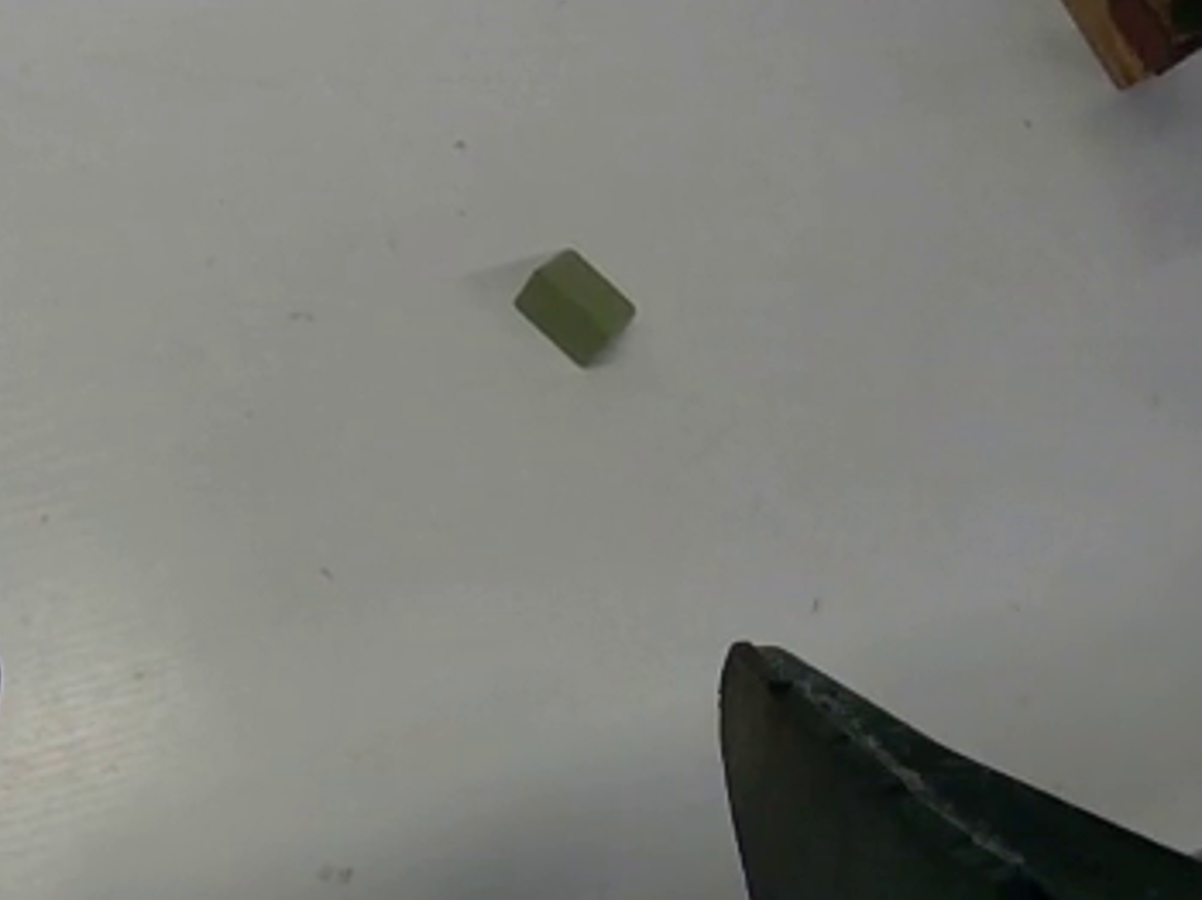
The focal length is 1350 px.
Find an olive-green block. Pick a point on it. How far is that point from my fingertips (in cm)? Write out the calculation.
Where the fingertips would meet: pixel (346, 665), depth ≈ 14.9 cm
Olive-green block: pixel (564, 297), depth ≈ 40.1 cm
Forward = object depth - fingertip depth = 40.1 - 14.9 = 25.2 cm
Right of the fingertips ≈ 5.4 cm
Down from the fingertips ≈ -8.1 cm
Distance = sqrt(forward^2 + right^2 + down^2) = sqrt(25.2^2 + 5.4^2 + (-8.1)^2) = 27.0 cm
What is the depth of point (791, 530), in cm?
41.0
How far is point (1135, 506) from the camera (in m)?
0.43
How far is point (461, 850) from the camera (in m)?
0.37
